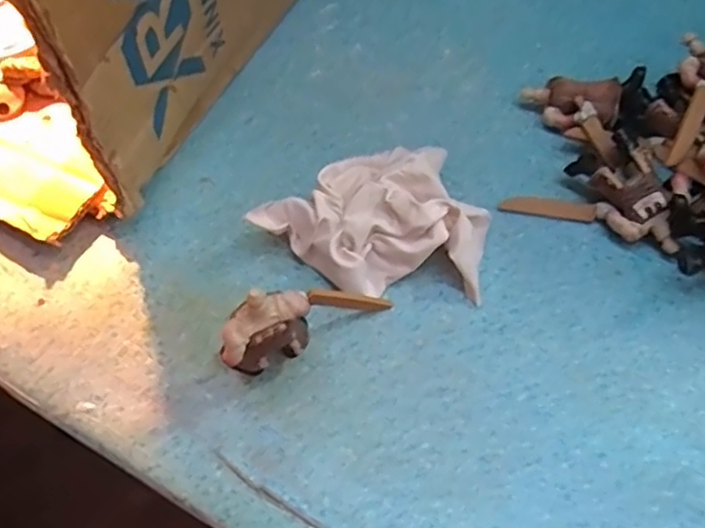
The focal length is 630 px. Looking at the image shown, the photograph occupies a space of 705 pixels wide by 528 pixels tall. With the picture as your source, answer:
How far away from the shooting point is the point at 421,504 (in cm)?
23.8

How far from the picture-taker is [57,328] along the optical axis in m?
0.276

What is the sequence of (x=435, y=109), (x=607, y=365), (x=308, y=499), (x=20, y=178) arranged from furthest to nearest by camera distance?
1. (x=435, y=109)
2. (x=20, y=178)
3. (x=607, y=365)
4. (x=308, y=499)

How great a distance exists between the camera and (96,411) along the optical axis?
10.21 inches

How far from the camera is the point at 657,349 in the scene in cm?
27.0

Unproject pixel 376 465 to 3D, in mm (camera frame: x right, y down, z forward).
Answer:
(9, 79, 247)

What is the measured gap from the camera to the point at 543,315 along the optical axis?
279 millimetres

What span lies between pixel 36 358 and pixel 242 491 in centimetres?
10.7

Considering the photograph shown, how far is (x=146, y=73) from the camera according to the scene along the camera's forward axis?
27.2cm

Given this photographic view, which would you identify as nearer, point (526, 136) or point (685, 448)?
point (685, 448)

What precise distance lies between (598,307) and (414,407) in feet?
0.312

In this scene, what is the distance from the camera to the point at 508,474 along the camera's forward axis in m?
0.245

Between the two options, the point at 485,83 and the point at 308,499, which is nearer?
the point at 308,499

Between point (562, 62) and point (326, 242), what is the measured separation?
0.187 metres

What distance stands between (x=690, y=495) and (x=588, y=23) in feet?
0.880

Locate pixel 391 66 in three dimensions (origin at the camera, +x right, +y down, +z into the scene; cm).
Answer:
(2.2, -11.1, 36.0)

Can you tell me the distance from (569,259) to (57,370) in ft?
0.760

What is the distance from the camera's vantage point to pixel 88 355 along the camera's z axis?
0.888 ft

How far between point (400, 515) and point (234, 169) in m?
0.185

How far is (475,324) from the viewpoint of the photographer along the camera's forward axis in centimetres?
27.7

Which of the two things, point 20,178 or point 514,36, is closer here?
point 20,178

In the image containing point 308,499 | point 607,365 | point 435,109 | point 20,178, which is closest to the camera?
point 308,499

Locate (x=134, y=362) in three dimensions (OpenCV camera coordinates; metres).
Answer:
(-0.093, 0.042, 0.271)
